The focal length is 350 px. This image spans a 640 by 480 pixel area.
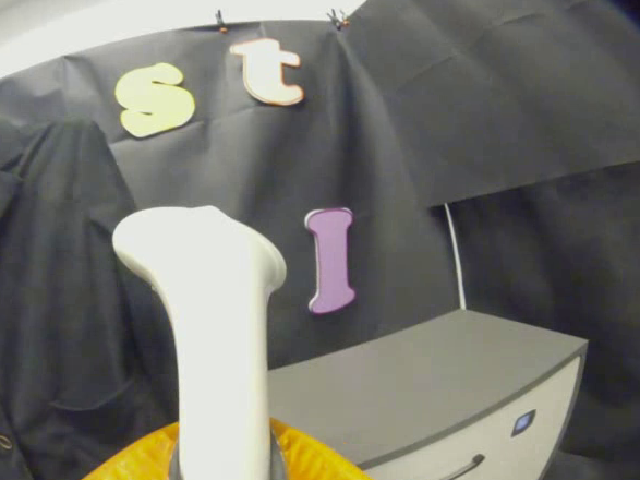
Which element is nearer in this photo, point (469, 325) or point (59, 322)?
point (59, 322)

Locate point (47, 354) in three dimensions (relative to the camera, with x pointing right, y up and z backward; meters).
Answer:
(-0.282, -0.134, -0.269)

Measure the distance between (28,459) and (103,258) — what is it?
0.311 m

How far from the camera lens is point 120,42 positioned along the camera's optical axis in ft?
2.475

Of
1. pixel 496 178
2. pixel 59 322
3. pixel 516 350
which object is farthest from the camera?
pixel 496 178

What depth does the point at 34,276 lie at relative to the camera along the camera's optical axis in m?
0.281

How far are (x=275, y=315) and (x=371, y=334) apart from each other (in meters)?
0.301

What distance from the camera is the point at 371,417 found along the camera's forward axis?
14.56 inches

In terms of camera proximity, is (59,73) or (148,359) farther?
(59,73)

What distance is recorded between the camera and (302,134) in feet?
2.982

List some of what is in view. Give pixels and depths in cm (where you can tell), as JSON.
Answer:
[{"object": "cream-white garment steamer", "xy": [213, 344], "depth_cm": 12.4}, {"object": "black jacket", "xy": [3, 322], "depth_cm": 25.3}, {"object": "grey-topped cabinet", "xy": [429, 387], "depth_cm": 41.5}, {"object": "dark handle", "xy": [453, 476]}]

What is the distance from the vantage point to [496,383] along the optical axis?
14.79 inches

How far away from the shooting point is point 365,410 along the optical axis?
38.8 centimetres

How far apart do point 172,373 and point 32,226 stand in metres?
0.258

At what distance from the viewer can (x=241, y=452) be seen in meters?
0.092

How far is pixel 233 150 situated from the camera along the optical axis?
0.844 metres

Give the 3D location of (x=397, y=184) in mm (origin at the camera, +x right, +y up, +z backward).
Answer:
(221, 177, -958)

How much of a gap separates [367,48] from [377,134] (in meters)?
0.312
